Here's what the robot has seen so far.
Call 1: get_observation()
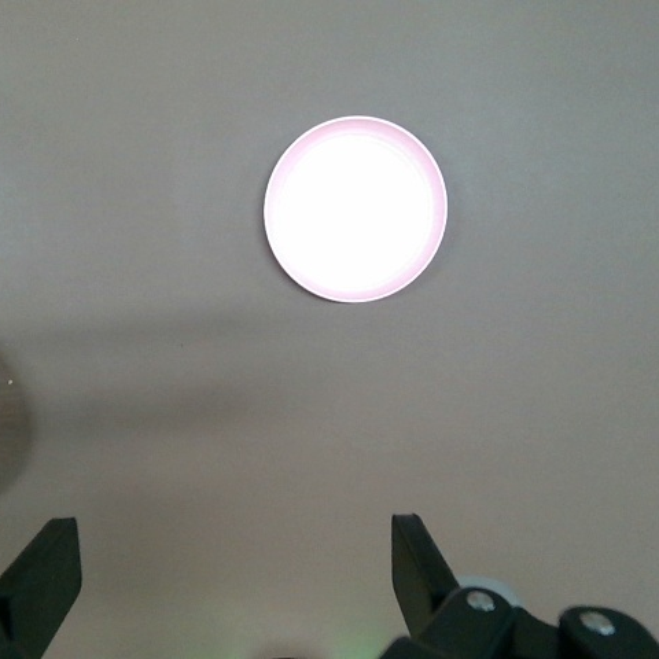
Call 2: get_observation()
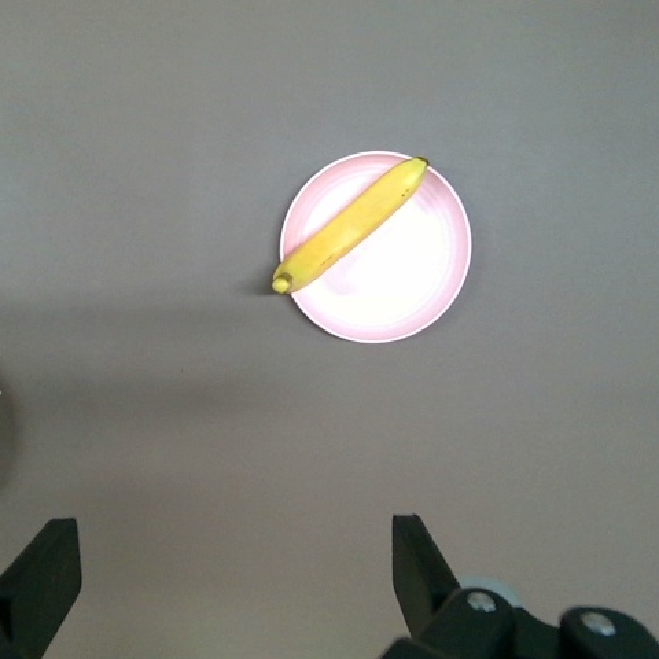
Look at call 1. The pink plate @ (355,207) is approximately 20.0 centimetres in width.
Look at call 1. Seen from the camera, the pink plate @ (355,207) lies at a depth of 58.7 centimetres.
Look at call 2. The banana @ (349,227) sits 52.5 centimetres from the camera.
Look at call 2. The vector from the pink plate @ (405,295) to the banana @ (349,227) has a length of 10.5 centimetres.
